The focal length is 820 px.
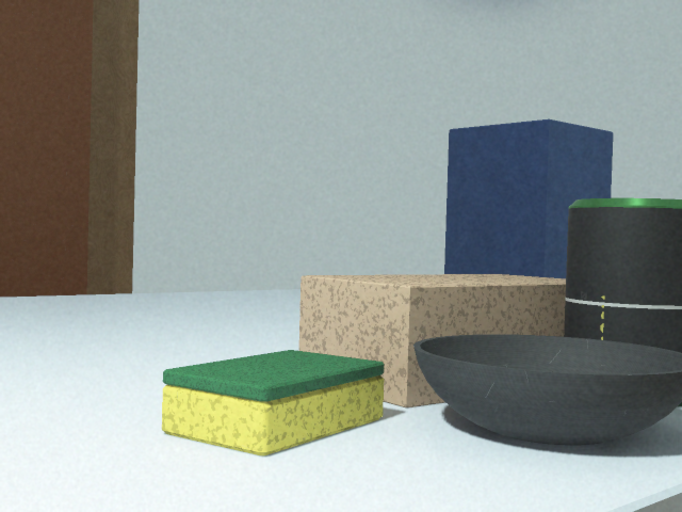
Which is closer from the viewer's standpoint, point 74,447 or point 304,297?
point 74,447

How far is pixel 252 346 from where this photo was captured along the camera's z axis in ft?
2.049

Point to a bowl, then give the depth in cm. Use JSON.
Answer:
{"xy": [553, 394], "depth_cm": 31.6}

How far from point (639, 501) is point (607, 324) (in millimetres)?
172

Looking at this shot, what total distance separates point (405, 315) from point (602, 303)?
110mm

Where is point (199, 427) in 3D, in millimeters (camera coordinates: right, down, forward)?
(-57, 69, 333)

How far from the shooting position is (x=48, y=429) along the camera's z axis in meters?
0.349

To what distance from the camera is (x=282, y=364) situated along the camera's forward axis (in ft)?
1.212

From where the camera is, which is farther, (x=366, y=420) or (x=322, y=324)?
(x=322, y=324)

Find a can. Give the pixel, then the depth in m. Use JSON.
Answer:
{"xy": [624, 271], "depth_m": 0.432}

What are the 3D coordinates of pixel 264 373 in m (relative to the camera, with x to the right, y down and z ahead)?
(-0.032, 0.049, 0.343)

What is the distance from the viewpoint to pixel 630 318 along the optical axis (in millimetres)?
431

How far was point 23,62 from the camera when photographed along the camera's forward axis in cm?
180.3

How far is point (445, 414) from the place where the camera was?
15.82 inches

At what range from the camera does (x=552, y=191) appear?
240.9 cm

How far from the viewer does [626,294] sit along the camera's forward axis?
16.99 inches

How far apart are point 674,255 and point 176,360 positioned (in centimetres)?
31.5

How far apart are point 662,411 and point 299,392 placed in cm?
14.7

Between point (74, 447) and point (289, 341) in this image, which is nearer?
point (74, 447)

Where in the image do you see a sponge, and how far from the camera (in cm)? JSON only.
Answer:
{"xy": [271, 399], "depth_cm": 31.6}
